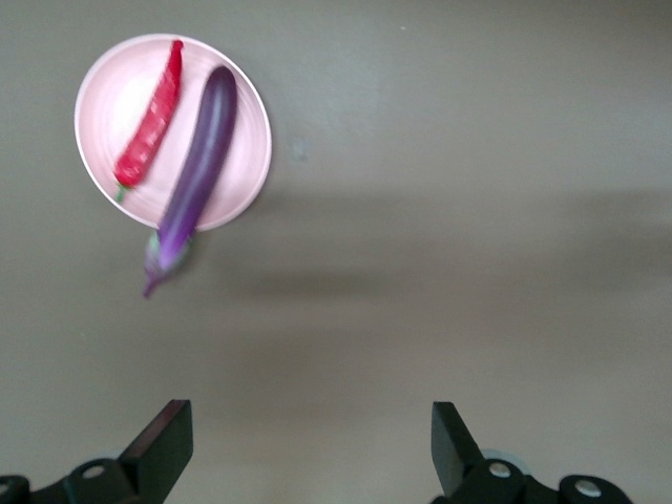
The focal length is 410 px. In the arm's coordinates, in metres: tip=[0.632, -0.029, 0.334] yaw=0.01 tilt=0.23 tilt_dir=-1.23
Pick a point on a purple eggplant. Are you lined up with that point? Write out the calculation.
Purple eggplant: pixel (166, 251)
Going straight down, the gripper lands at: (308, 223)
Offset right in the picture ≈ -0.150 m
Offset up in the picture ≈ -0.010 m
Picture right, in the arm's axes = (cos(yaw), sin(yaw)) = (cos(0.01), sin(0.01)) = (1.000, 0.010)
Picture up, in the arm's axes = (-sin(yaw), cos(yaw)) = (-0.010, 1.000)
Move = offset right × picture right + offset up × picture up = -0.150 × (1.000, 0.010) + (-0.010) × (-0.010, 1.000) = (-0.150, -0.011) m
New position = tip + move = (0.632, -0.029) + (-0.150, -0.011) = (0.482, -0.040) m
Distance to move = √((-0.150)² + (-0.011)²) = 0.150 m
Lined up (within 0.02 m)? 0.150 ≥ 0.02, so no
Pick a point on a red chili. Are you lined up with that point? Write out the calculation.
Red chili: pixel (131, 167)
Going straight down, the gripper lands at: (308, 223)
Offset right in the picture ≈ -0.184 m
Offset up in the picture ≈ 0.074 m
Picture right, in the arm's axes = (cos(yaw), sin(yaw)) = (cos(0.01), sin(0.01)) = (1.000, 0.010)
Picture up, in the arm's axes = (-sin(yaw), cos(yaw)) = (-0.010, 1.000)
Move = offset right × picture right + offset up × picture up = -0.184 × (1.000, 0.010) + 0.074 × (-0.010, 1.000) = (-0.185, 0.072) m
New position = tip + move = (0.632, -0.029) + (-0.185, 0.072) = (0.447, 0.043) m
Distance to move = √((-0.185)² + 0.072²) = 0.199 m
Lined up (within 0.02 m)? 0.199 ≥ 0.02, so no
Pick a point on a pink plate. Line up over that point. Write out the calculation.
Pink plate: pixel (118, 86)
Going straight down, the gripper lands at: (308, 223)
Offset right in the picture ≈ -0.191 m
Offset up in the picture ≈ 0.156 m
Picture right, in the arm's axes = (cos(yaw), sin(yaw)) = (cos(0.01), sin(0.01)) = (1.000, 0.010)
Picture up, in the arm's axes = (-sin(yaw), cos(yaw)) = (-0.010, 1.000)
Move = offset right × picture right + offset up × picture up = -0.191 × (1.000, 0.010) + 0.156 × (-0.010, 1.000) = (-0.193, 0.154) m
New position = tip + move = (0.632, -0.029) + (-0.193, 0.154) = (0.439, 0.125) m
Distance to move = √((-0.193)² + 0.154²) = 0.247 m
Lined up already (within 0.02 m)? 0.247 ≥ 0.02, so no
